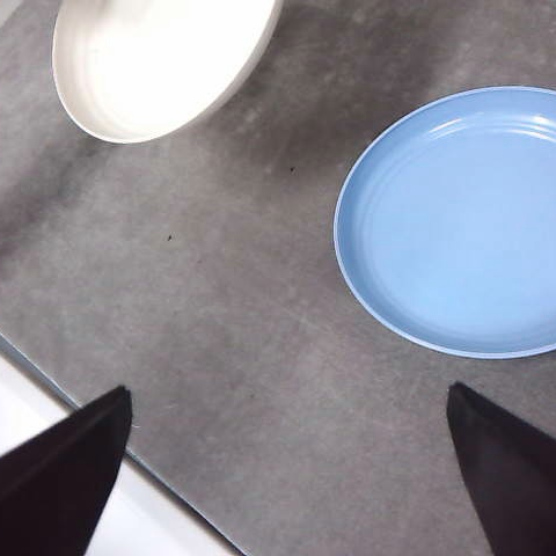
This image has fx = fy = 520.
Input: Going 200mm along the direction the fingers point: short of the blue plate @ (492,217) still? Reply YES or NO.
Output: YES
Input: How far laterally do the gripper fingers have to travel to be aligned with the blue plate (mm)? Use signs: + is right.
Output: 137
